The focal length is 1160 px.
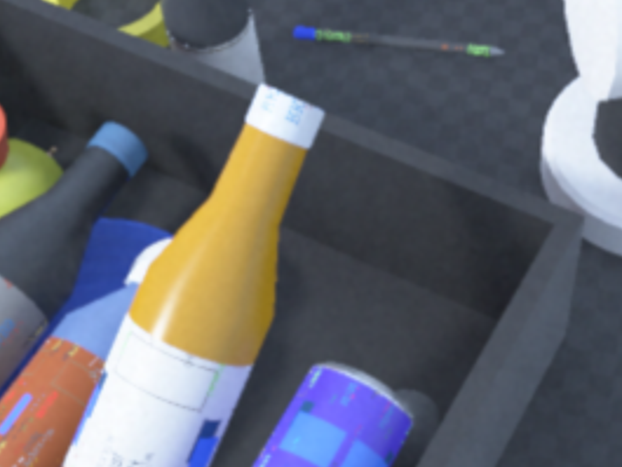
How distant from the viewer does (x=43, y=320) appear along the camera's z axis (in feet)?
2.050

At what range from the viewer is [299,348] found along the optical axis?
2.235 ft

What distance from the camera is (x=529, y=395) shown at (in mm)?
640

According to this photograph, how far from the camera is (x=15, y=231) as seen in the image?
0.622m

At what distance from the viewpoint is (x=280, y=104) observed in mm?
497

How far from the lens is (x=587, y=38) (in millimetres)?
613

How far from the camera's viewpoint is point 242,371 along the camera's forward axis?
1.683 feet

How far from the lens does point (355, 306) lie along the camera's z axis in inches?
27.32

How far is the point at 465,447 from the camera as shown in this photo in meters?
0.529

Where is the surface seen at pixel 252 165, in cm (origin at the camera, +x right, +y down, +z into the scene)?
(-2.5, -2.9, 50.1)
